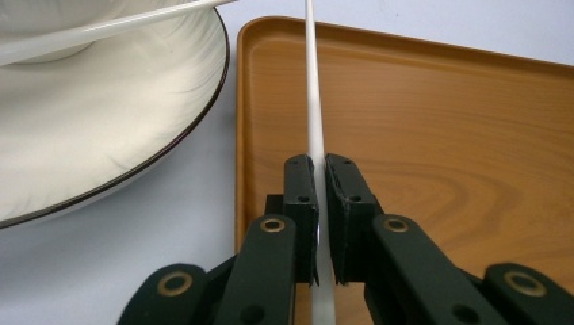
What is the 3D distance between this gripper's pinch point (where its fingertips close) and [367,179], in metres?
0.04

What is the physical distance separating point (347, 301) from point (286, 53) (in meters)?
0.15

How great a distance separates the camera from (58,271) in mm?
97

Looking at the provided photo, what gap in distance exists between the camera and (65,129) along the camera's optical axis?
0.396 feet

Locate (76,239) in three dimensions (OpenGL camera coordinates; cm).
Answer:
(-7.5, -2.7, -10.3)

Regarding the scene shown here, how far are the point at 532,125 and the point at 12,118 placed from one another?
0.988 ft

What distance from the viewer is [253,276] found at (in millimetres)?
54

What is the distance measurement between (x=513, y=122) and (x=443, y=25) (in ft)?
0.41

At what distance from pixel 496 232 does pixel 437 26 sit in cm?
20.9

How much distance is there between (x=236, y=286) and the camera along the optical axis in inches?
2.06

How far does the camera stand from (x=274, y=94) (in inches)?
6.49

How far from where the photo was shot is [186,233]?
0.11m

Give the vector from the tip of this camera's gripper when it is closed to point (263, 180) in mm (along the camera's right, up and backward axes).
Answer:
(-20, -1, -18)

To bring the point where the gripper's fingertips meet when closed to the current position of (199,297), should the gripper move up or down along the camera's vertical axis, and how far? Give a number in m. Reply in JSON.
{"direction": "down", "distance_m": 0.017}

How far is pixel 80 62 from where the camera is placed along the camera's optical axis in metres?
0.14

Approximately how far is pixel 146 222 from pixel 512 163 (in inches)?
8.04

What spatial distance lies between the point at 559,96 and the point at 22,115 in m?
0.36

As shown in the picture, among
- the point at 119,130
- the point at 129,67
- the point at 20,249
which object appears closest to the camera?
the point at 20,249

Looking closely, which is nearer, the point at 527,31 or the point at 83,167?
the point at 83,167

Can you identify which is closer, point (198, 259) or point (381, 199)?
point (198, 259)

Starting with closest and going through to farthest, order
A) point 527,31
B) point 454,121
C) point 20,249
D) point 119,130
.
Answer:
1. point 20,249
2. point 119,130
3. point 454,121
4. point 527,31

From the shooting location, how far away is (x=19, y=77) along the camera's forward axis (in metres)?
0.13

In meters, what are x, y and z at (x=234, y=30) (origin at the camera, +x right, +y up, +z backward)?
(-0.035, 0.088, -0.195)

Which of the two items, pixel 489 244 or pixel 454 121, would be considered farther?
pixel 454 121

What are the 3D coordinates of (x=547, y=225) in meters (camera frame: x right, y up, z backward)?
(0.139, -0.033, -0.155)

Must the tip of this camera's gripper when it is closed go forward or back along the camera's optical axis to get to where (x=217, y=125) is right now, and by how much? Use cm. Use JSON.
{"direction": "forward", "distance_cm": 3.4}

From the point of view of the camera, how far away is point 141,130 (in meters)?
0.13
